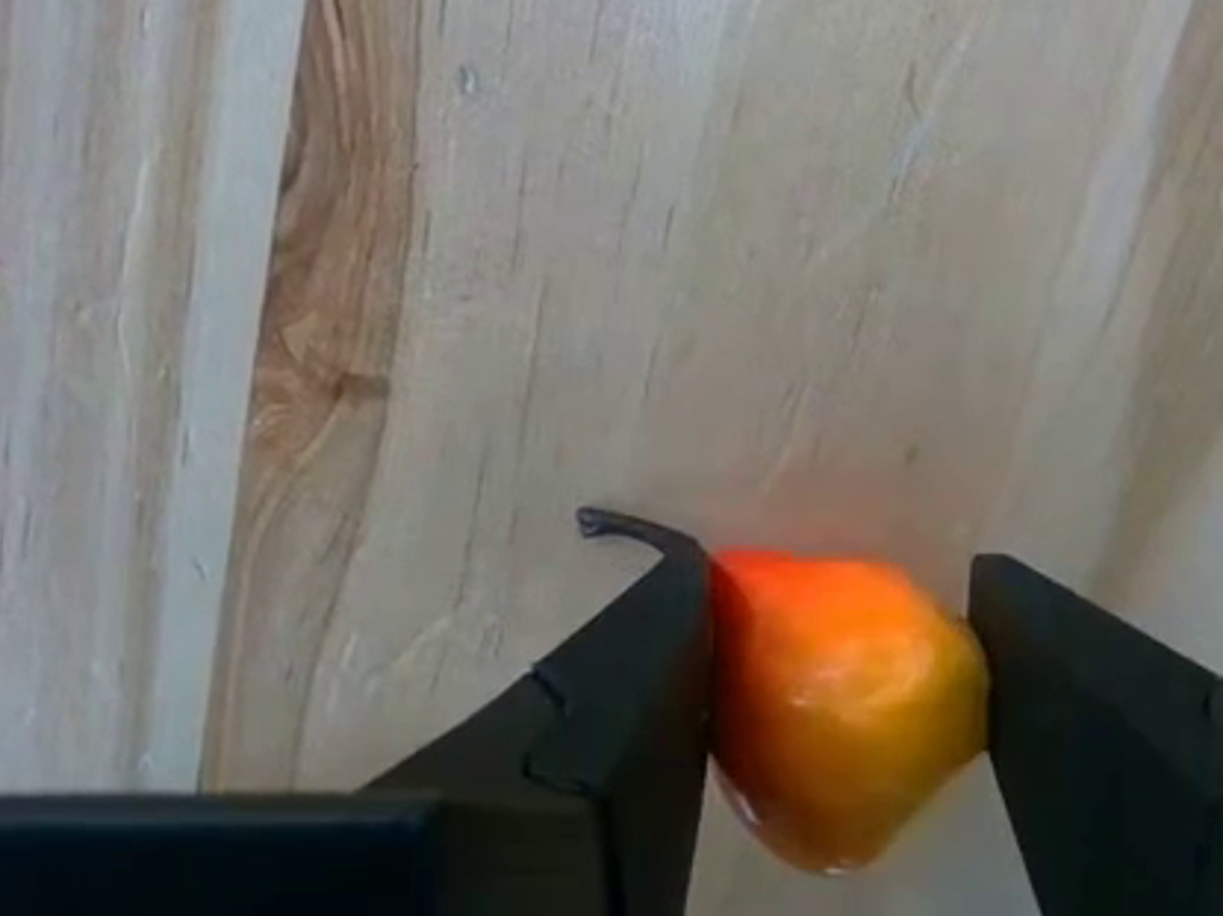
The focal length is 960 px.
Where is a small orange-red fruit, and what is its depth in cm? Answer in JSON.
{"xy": [835, 714], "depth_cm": 9.0}
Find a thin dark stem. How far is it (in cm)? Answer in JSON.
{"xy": [626, 528], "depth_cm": 11.4}
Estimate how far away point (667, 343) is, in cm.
11.1
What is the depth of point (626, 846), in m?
0.064
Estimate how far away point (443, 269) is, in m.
0.108
